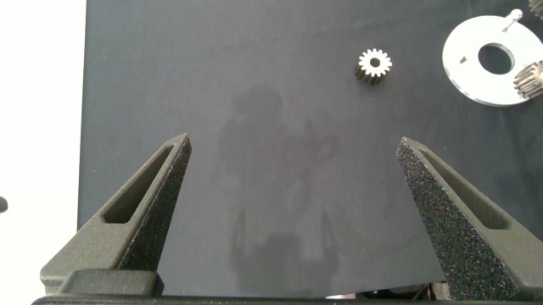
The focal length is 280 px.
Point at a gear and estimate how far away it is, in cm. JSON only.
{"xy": [374, 64], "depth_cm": 37.5}
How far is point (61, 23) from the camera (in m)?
0.423
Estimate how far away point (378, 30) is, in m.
0.405
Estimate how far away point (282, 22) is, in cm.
41.3
